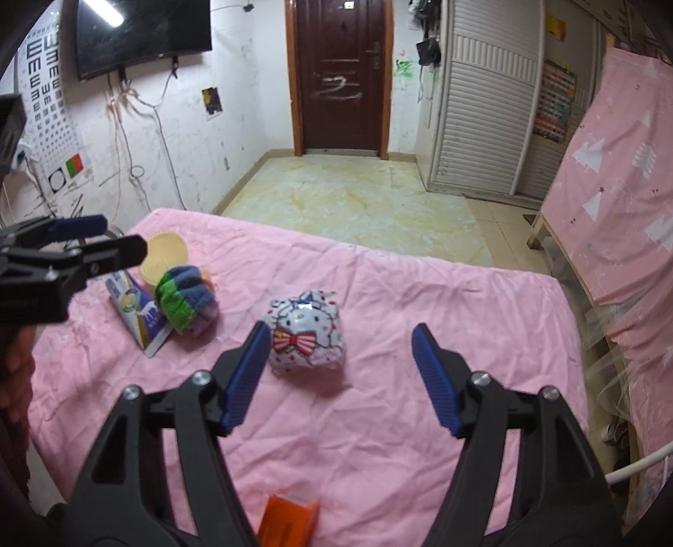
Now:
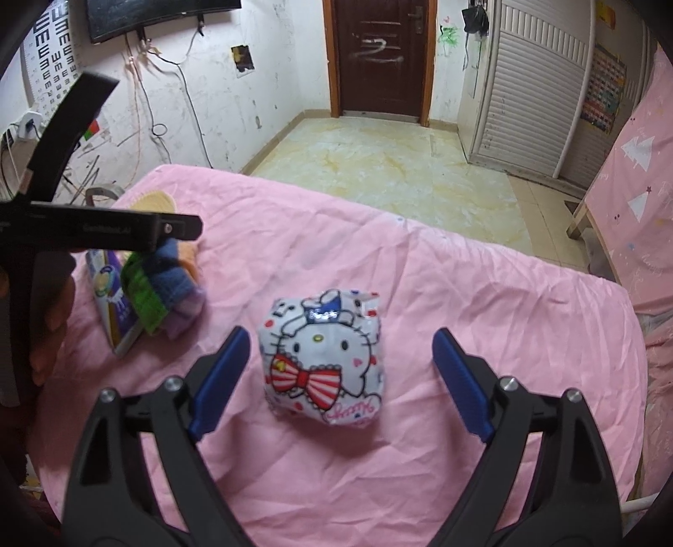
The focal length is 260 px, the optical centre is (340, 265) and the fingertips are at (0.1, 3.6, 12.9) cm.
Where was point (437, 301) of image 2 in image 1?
[377, 297]
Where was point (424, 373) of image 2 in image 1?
[370, 341]
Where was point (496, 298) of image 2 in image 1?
[420, 292]
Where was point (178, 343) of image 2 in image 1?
[200, 339]
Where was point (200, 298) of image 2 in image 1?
[217, 306]
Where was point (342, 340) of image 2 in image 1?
[314, 316]
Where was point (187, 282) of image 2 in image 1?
[209, 294]
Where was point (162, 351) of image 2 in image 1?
[187, 346]
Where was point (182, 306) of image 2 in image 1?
[205, 310]
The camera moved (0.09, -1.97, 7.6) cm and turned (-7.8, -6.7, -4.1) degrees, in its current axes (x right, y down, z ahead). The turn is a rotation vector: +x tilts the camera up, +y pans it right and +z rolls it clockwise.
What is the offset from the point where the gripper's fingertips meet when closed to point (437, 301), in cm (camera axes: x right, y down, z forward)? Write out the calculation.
Match in image 1: (377, 297)
Lens distortion: small
Without the rotation = (377, 297) rotated by (7.8, 6.7, 4.1) degrees = (407, 265)
Shift in y = 265 - 301 = -36 px
Pixels from centre = 265 - 265 = 0 px
Depth = (focal length · move down - pixels from centre · move ahead) / shift = (260 · (-1.97) - 0 · 7.6) / (-36) = (-512.2 - 0) / (-36) = -512.2 / (-36) = 14.2 cm
Right of the camera ≈ 5.6 cm
Down from the camera ≈ 2.1 cm
From the fingertips = (right, down, depth) - fingertips = (5.6, 2.1, 14.2) - (0.1, 3.6, 12.9) = (5.5, -1.5, 1.3) cm
If I closed now, would that point be between the fingertips? no
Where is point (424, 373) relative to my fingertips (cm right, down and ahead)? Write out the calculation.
Match in image 1: (370, 341)
Lens distortion: too large to triangulate
Depth by eye ≈ 11.4 cm
Right of the camera ≈ 4.1 cm
Down from the camera ≈ 5.3 cm
From the fingertips = (right, down, depth) - fingertips = (4.1, 5.3, 11.4) - (0.1, 3.6, 12.9) = (4.0, 1.7, -1.5) cm
If I closed now, would that point be between the fingertips? maybe
